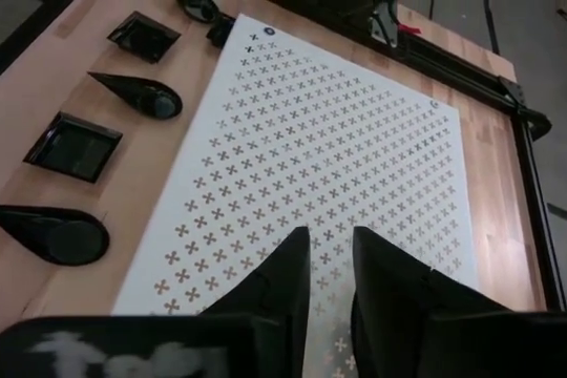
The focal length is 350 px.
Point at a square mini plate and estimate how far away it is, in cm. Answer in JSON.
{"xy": [141, 36], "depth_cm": 41.6}
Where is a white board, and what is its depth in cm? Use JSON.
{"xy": [320, 148], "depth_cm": 25.7}
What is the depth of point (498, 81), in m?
0.672
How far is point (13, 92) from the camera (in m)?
0.342
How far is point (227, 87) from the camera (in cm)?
25.0
